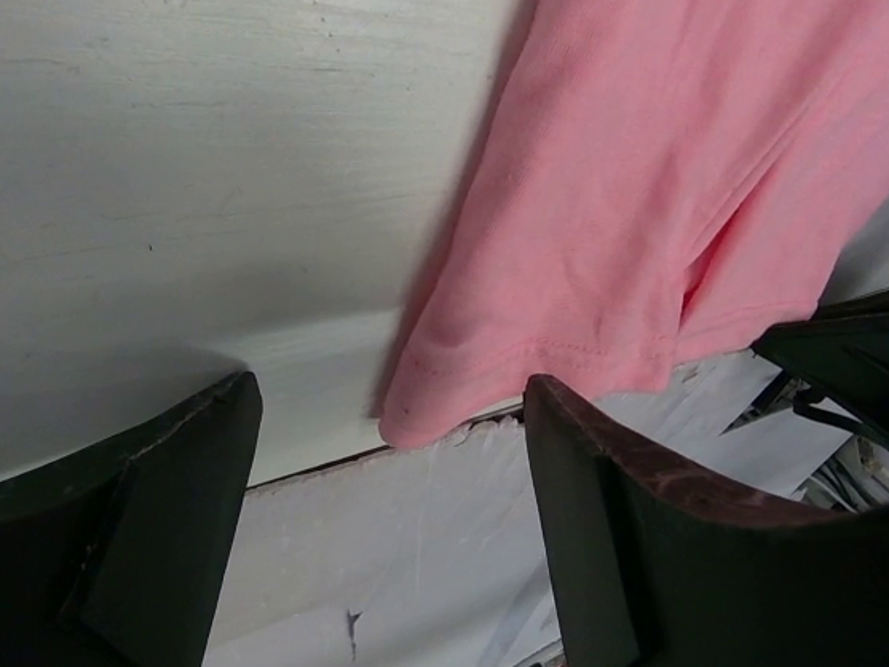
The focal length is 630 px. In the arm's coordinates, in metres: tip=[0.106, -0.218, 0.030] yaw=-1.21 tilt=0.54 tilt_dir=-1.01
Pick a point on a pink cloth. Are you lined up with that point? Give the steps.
Pink cloth: at (714, 107)
Going straight down, the gripper lands at: (356, 341)
Gap right in the picture ≈ 0.101 m
Gap up in the picture ≈ 0.041 m
Picture right, in the arm's axes = (cos(yaw), sin(yaw)) = (cos(-1.21), sin(-1.21)) = (0.353, -0.936)
Picture up, in the arm's axes = (-sin(yaw), cos(yaw)) = (0.936, 0.353)
Move = gap right × picture right + gap up × picture up = 0.101 × (0.353, -0.936) + 0.041 × (0.936, 0.353) = (0.074, -0.080) m
New position = tip + move = (0.106, -0.218) + (0.074, -0.080) = (0.180, -0.298) m
Distance to move = √(0.074² + (-0.080)²) = 0.109 m
Lined up (within 0.02 m)? 0.109 ≥ 0.02, so no
